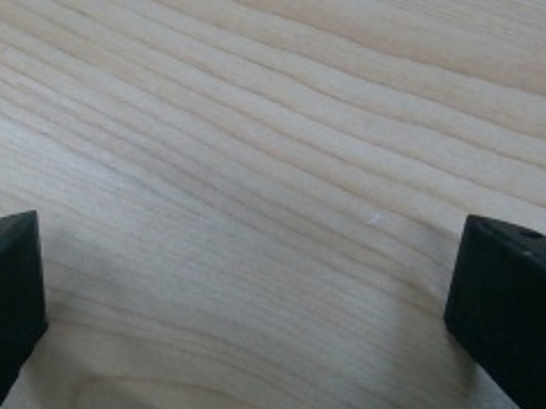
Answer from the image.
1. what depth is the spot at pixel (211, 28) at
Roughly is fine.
14 cm from the camera.
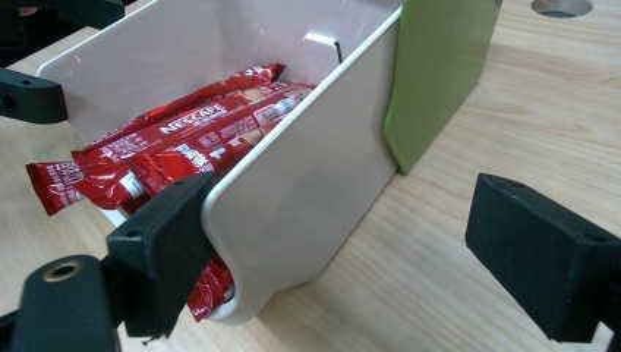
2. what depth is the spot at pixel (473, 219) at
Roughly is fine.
9 cm from the camera.
